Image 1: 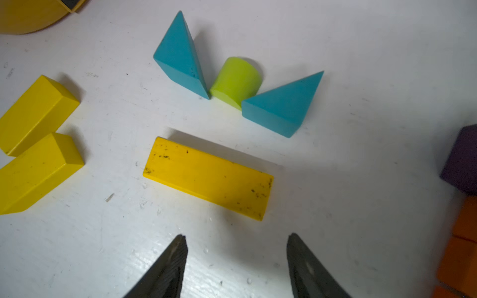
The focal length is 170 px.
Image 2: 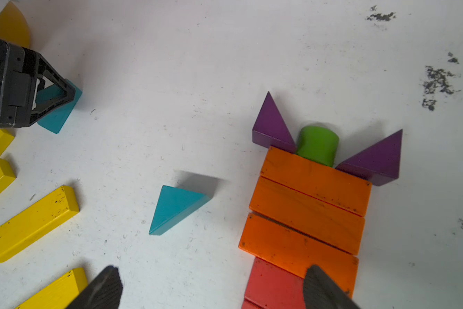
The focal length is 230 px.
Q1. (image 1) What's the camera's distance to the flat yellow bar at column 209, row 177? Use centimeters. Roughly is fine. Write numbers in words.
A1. twelve centimetres

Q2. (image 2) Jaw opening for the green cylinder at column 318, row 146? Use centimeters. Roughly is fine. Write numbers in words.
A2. three centimetres

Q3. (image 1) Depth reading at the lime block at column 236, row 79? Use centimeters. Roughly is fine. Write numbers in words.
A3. thirteen centimetres

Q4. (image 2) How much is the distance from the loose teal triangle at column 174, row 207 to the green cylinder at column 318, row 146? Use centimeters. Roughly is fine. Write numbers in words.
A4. fourteen centimetres

